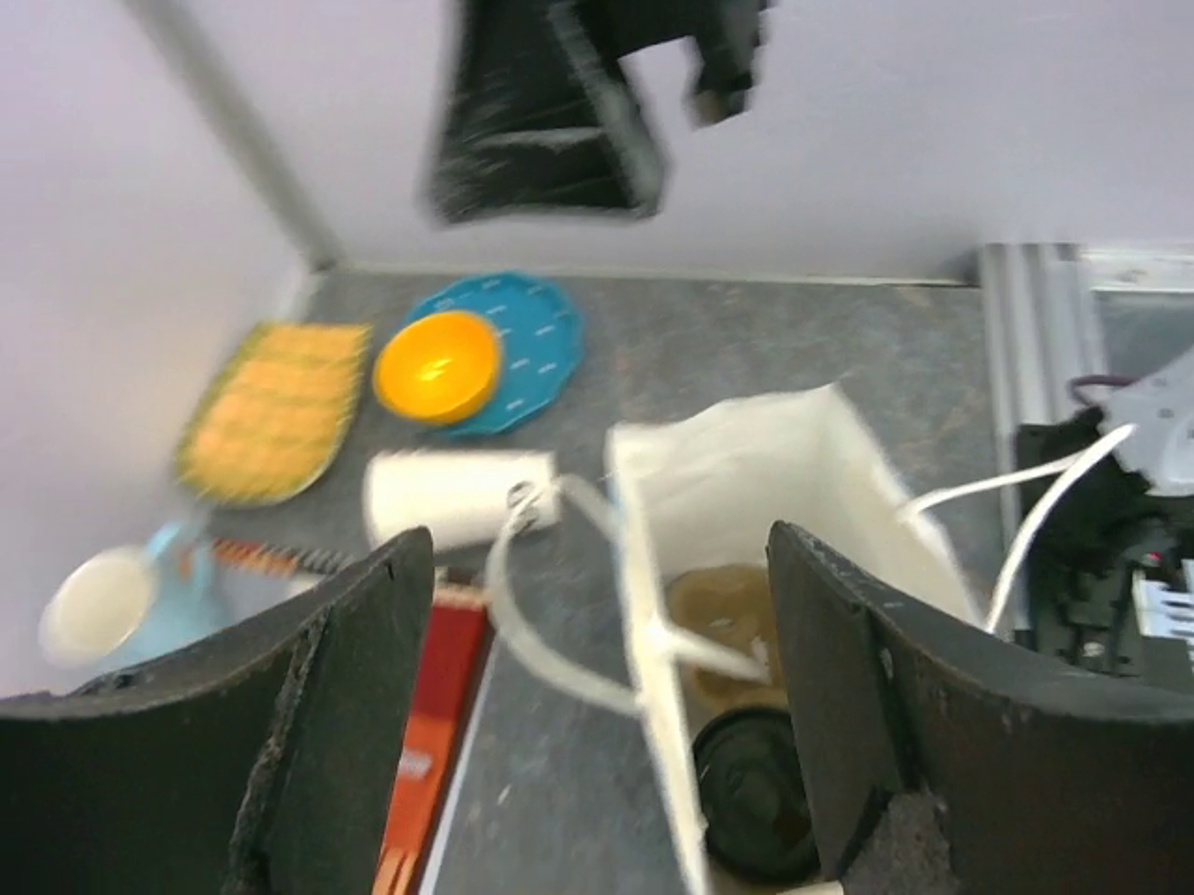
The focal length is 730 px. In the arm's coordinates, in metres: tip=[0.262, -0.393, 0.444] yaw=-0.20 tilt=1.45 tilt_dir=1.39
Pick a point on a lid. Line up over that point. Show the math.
Lid: at (749, 765)
Where the gripper would land: (708, 768)
Error right in the image ≈ 0.021 m
Error up in the image ≈ 0.000 m
Image right, in the arm's axes = (cos(yaw), sin(yaw)) = (cos(-0.20), sin(-0.20)) = (0.980, -0.199)
Image up, in the arm's axes = (-sin(yaw), cos(yaw)) = (0.199, 0.980)
Move = error right × image right + error up × image up = 0.021 × (0.980, -0.199) + 0.000 × (0.199, 0.980) = (0.021, -0.004) m
Target = tip + move = (0.262, -0.393) + (0.021, -0.004) = (0.283, -0.397) m
Length of the move = √(0.021² + (-0.004)²) = 0.021 m
Lined up already (within 0.02 m)? 0.021 ≥ 0.02, so no
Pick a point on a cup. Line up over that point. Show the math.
Cup: at (454, 493)
Where the gripper would land: (708, 768)
Error right in the image ≈ -0.187 m
Error up in the image ≈ 0.218 m
Image right, in the arm's axes = (cos(yaw), sin(yaw)) = (cos(-0.20), sin(-0.20)) = (0.980, -0.199)
Image up, in the arm's axes = (-sin(yaw), cos(yaw)) = (0.199, 0.980)
Move = error right × image right + error up × image up = -0.187 × (0.980, -0.199) + 0.218 × (0.199, 0.980) = (-0.140, 0.251) m
Target = tip + move = (0.262, -0.393) + (-0.140, 0.251) = (0.122, -0.142) m
Length of the move = √((-0.140)² + 0.251²) = 0.287 m
Lined up already (within 0.02 m)? 0.287 ≥ 0.02, so no
